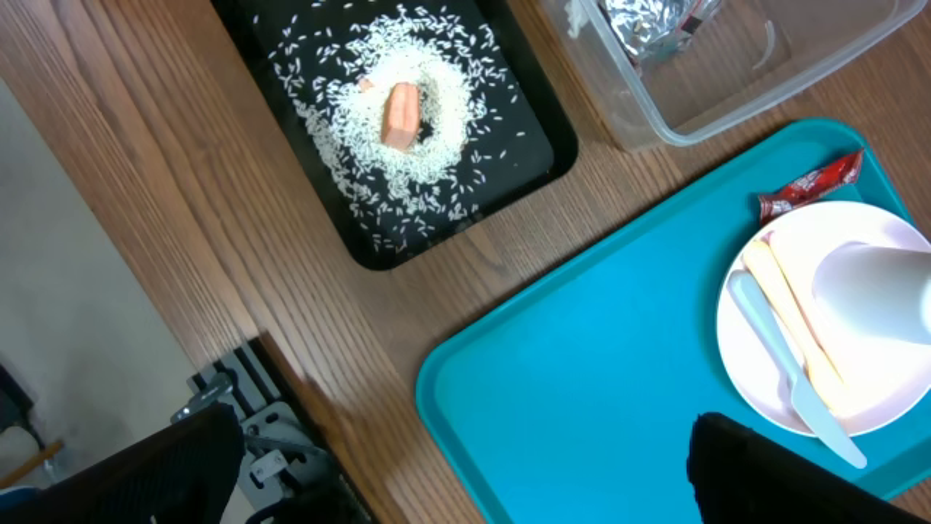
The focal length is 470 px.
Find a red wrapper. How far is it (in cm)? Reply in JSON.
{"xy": [832, 176], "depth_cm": 36.9}
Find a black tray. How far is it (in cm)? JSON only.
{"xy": [538, 160], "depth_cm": 37.9}
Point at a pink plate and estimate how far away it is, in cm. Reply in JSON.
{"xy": [883, 366], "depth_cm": 37.9}
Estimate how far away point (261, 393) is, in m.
0.37
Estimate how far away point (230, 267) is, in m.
0.38
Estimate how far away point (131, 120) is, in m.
0.37
